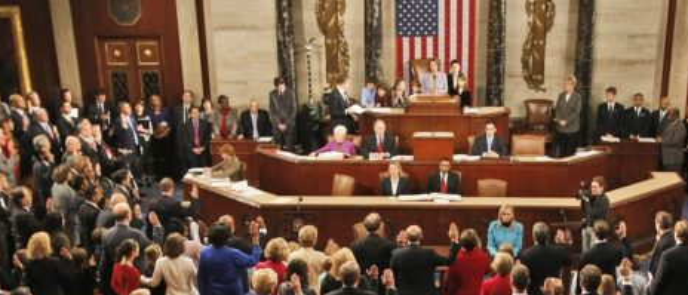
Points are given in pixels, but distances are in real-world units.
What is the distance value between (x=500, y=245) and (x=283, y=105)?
6.51 metres

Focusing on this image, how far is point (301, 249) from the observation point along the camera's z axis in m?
7.03

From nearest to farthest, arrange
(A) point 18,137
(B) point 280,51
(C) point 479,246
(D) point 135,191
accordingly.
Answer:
1. (C) point 479,246
2. (D) point 135,191
3. (A) point 18,137
4. (B) point 280,51

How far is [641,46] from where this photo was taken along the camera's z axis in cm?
1380

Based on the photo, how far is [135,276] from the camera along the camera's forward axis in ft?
22.2

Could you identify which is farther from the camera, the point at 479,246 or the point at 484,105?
the point at 484,105

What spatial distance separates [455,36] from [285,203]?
567cm

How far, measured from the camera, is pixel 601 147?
11.5 meters

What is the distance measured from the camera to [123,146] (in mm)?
13050

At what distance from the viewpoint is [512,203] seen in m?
9.61

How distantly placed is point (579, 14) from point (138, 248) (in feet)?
30.4

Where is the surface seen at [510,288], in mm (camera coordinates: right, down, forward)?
(1245, 1049, 6314)

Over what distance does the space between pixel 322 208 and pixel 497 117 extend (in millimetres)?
4111

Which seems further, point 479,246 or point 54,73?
point 54,73

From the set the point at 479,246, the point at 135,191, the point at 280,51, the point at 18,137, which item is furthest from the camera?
the point at 280,51

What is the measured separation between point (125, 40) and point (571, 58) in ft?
24.2

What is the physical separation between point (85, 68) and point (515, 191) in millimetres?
7962

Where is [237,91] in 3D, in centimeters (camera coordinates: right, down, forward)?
(-174, -92, 1479)

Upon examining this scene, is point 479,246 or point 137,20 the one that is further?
point 137,20

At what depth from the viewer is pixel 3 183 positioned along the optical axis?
9.08m

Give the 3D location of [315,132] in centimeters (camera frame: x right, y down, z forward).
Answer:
(-45, -23, 1432)

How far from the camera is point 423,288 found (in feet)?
23.1

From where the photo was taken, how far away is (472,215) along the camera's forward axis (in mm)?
9641
